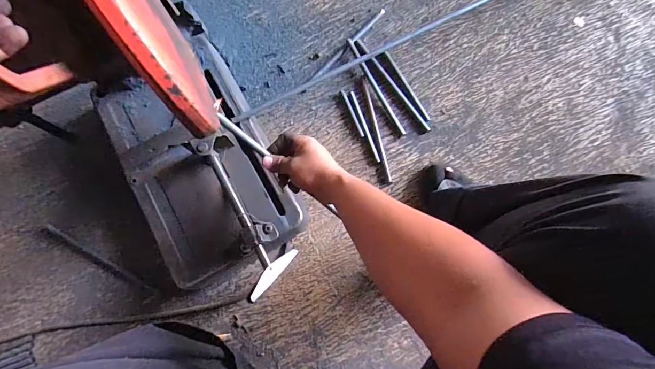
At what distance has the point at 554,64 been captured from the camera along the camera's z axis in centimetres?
72.8

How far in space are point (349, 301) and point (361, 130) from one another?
0.340 metres

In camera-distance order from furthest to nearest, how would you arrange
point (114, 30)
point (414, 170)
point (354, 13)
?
point (354, 13), point (414, 170), point (114, 30)

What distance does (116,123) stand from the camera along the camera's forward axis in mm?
658

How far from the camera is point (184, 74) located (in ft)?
1.035

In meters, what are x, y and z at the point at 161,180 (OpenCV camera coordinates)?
(-0.302, -0.007, 0.632)

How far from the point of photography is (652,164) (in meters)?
0.667

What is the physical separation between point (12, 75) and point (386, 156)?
575 millimetres

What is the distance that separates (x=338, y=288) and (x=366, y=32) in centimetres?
55.0

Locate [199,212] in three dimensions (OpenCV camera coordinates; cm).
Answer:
(-23.2, 5.1, 62.5)

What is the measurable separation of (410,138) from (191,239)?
468mm

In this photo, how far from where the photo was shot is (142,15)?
287mm

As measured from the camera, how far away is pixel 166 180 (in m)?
0.633

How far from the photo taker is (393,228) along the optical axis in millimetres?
332

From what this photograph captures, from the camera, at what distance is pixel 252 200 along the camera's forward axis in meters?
0.621

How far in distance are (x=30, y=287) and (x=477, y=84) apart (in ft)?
3.223

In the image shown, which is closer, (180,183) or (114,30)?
(114,30)

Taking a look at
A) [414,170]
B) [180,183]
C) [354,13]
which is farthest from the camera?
[354,13]

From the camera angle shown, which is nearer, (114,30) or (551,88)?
(114,30)

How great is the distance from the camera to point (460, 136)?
70.8 cm

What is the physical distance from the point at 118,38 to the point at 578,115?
2.691 ft

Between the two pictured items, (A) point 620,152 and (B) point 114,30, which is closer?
(B) point 114,30

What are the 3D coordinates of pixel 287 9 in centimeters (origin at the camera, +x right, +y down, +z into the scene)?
(-9.0, -39.5, 77.2)
